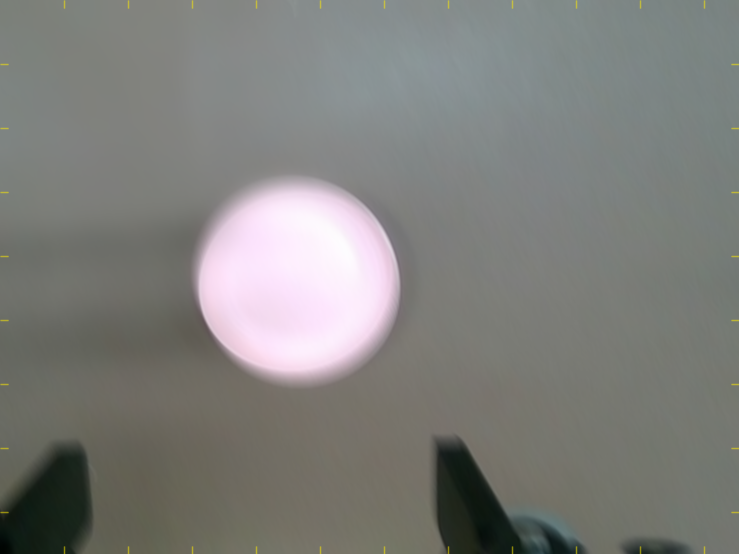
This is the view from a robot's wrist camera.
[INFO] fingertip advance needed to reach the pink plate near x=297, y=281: 429 mm.
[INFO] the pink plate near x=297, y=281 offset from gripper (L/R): 12 mm to the right.
